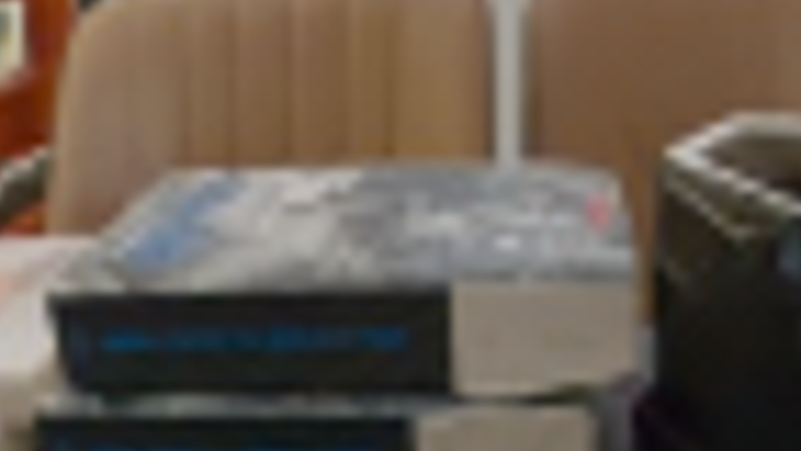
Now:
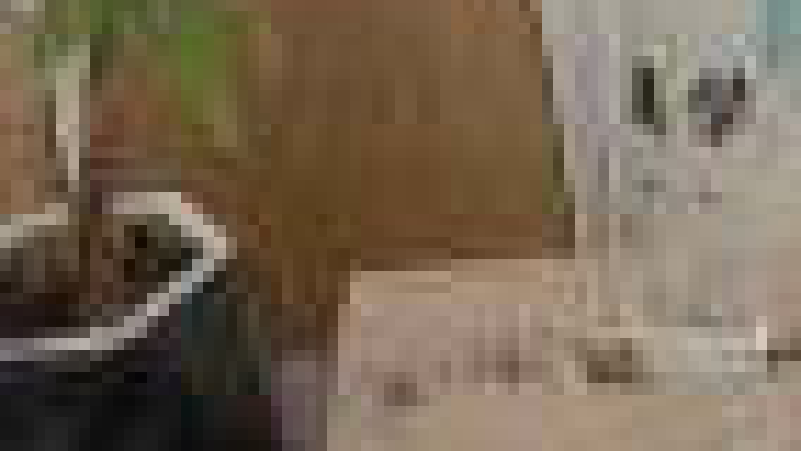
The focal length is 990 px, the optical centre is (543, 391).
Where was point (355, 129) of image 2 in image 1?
hidden
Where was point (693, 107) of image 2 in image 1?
out of view
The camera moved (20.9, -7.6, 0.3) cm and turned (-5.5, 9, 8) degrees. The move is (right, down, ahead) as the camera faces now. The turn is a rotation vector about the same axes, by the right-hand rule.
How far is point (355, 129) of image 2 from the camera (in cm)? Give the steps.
Same point in image 1: hidden, so can't triangulate
Depth ≈ 85.3 cm
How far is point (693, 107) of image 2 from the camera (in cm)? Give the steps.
Same point in image 1: out of view, so can't triangulate
Depth ≈ 30.4 cm
